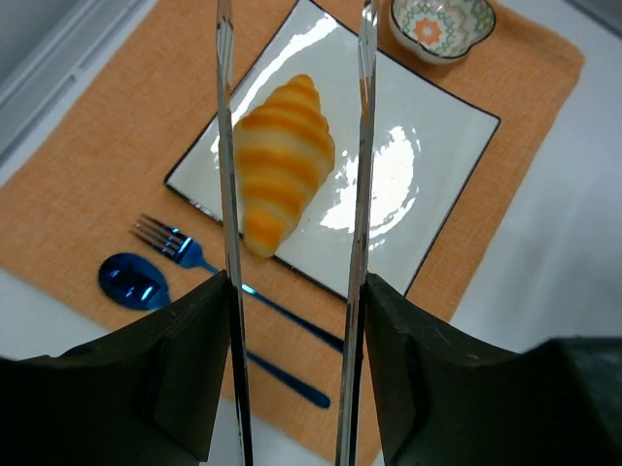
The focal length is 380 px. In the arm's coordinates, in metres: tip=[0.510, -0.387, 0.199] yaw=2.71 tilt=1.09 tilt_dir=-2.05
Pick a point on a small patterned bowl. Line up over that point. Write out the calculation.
Small patterned bowl: pixel (439, 29)
Going straight down, the gripper lands at: (287, 300)
Error right in the picture: about 0.146 m
Error up in the picture: about 0.261 m
Picture right, in the arm's axes = (cos(yaw), sin(yaw)) = (cos(2.71), sin(2.71)) = (-0.908, 0.418)
Picture up, in the arm's axes = (-sin(yaw), cos(yaw)) = (-0.418, -0.908)
Move = error right * picture right + error up * picture up = 0.146 * (-0.908, 0.418) + 0.261 * (-0.418, -0.908) = (-0.242, -0.176) m
Goal = tip + move = (0.510, -0.387) + (-0.242, -0.176) = (0.268, -0.563) m
Distance to move = sqrt((-0.242)^2 + (-0.176)^2) = 0.299 m
Lined up before moving (within 0.02 m)? 0.299 >= 0.02, so no
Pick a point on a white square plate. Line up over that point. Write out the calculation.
White square plate: pixel (432, 136)
Going straight down, the gripper lands at: (287, 300)
Error right in the picture: about 0.129 m
Error up in the picture: about 0.144 m
Picture right, in the arm's axes = (cos(yaw), sin(yaw)) = (cos(2.71), sin(2.71)) = (-0.908, 0.418)
Picture up, in the arm's axes = (-sin(yaw), cos(yaw)) = (-0.418, -0.908)
Move = error right * picture right + error up * picture up = 0.129 * (-0.908, 0.418) + 0.144 * (-0.418, -0.908) = (-0.177, -0.077) m
Goal = tip + move = (0.510, -0.387) + (-0.177, -0.077) = (0.333, -0.464) m
Distance to move = sqrt((-0.177)^2 + (-0.077)^2) = 0.193 m
Lined up before moving (within 0.02 m)? 0.193 >= 0.02, so no
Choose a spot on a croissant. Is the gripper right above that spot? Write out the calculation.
Croissant: pixel (284, 145)
Going straight down, the gripper lands at: (287, 300)
Error right in the picture: about -0.005 m
Error up in the picture: about 0.111 m
Picture right, in the arm's axes = (cos(yaw), sin(yaw)) = (cos(2.71), sin(2.71)) = (-0.908, 0.418)
Picture up, in the arm's axes = (-sin(yaw), cos(yaw)) = (-0.418, -0.908)
Move = error right * picture right + error up * picture up = -0.005 * (-0.908, 0.418) + 0.111 * (-0.418, -0.908) = (-0.042, -0.103) m
Goal = tip + move = (0.510, -0.387) + (-0.042, -0.103) = (0.468, -0.490) m
Distance to move = sqrt((-0.042)^2 + (-0.103)^2) = 0.111 m
Lined up (within 0.02 m)? 0.111 >= 0.02, so no
